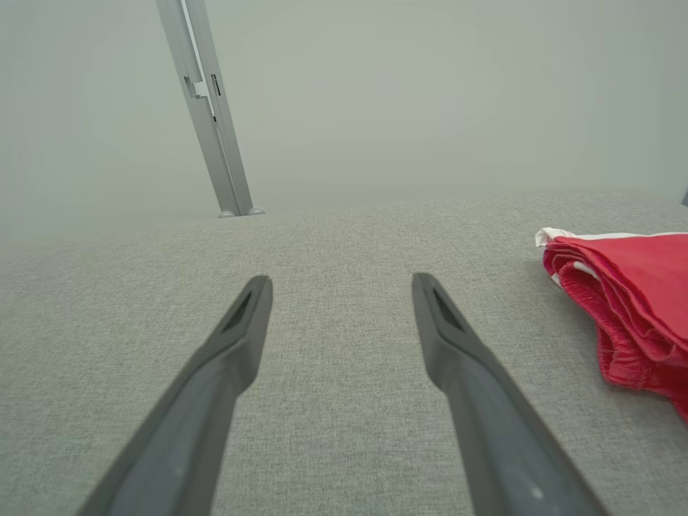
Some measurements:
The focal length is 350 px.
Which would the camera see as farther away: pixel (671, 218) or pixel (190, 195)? pixel (190, 195)
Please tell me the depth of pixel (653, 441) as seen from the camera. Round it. 18 centimetres
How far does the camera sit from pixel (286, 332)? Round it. 25 centimetres
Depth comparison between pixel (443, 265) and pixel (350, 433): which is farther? pixel (443, 265)
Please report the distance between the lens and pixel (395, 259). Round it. 31 centimetres
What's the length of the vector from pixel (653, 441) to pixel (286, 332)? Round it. 21 centimetres
